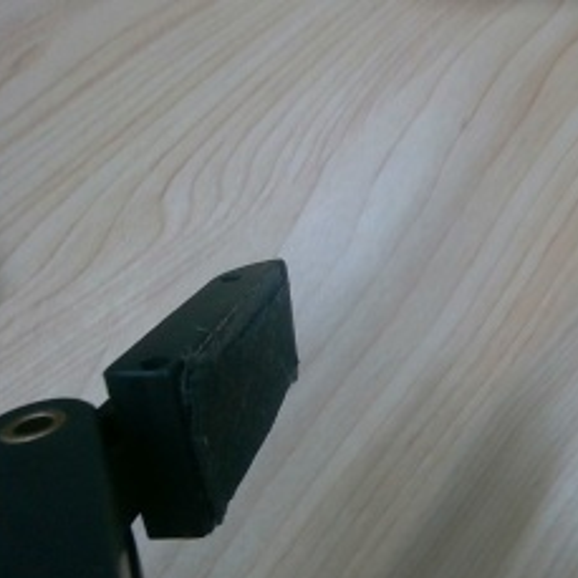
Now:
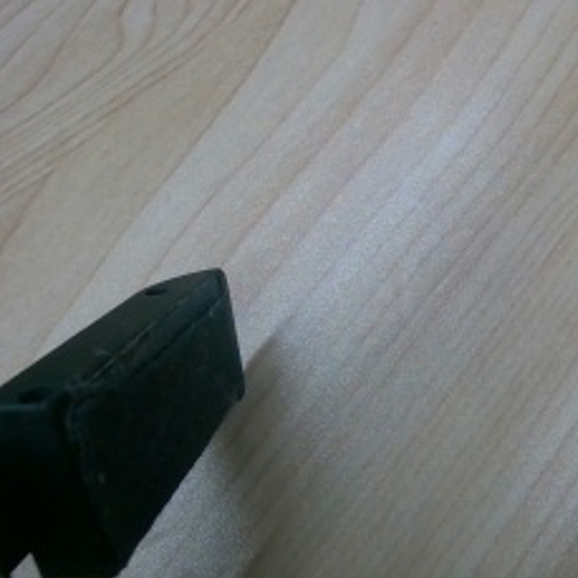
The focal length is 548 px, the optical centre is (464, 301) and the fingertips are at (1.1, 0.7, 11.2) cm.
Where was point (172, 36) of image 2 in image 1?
[206, 223]
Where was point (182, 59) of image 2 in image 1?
[216, 246]
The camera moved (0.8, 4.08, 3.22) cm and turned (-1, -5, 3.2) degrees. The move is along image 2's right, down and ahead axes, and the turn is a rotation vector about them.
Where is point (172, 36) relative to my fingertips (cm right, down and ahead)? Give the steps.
Match in image 1: (206, 223)
Lens distortion: small
Corrected for the turn = (206, 223) rotated by (1, 5, -3.2) degrees = (258, 229)
Disparity in y = 229 - 36 = 193 px
Pixels from centre = 229 - 301 = -72 px
Depth = (focal length * move down - pixels from centre * move ahead) / disparity = (548 * 4.08 - (-72) * 3.22) / 193 = (2235.84 - (-231.84)) / 193 = 2467.68 / 193 = 12.8 cm
Right of the camera = (x - centre x) * depth / focal length = (172 - 464) * 12.8 / 548 = -6.8 cm
Down from the camera = (y - centre y) * depth / focal length = (36 - 301) * 12.8 / 548 = -6.2 cm
Offset = (right, down, depth) - fingertips = (-6.8, -6.2, 12.8) - (1.1, 0.7, 11.2) = (-7.9, -6.9, 1.6) cm
Would the fingertips close on that exact spot? no
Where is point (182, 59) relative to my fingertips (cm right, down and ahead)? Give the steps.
Match in image 1: (216, 246)
Lens distortion: small
Corrected for the turn = (216, 246) rotated by (1, 5, -3.2) degrees = (268, 251)
Disparity in y = 251 - 59 = 192 px
Pixels from centre = 251 - 301 = -50 px
Depth = (focal length * move down - pixels from centre * move ahead) / disparity = (548 * 4.08 - (-50) * 3.22) / 192 = (2235.84 - (-161)) / 192 = 2396.84 / 192 = 12.5 cm
Right of the camera = (x - centre x) * depth / focal length = (182 - 464) * 12.5 / 548 = -6.4 cm
Down from the camera = (y - centre y) * depth / focal length = (59 - 301) * 12.5 / 548 = -5.5 cm
Offset = (right, down, depth) - fingertips = (-6.4, -5.5, 12.5) - (1.1, 0.7, 11.2) = (-7.5, -6.2, 1.3) cm
Would the fingertips close on that exact spot? no
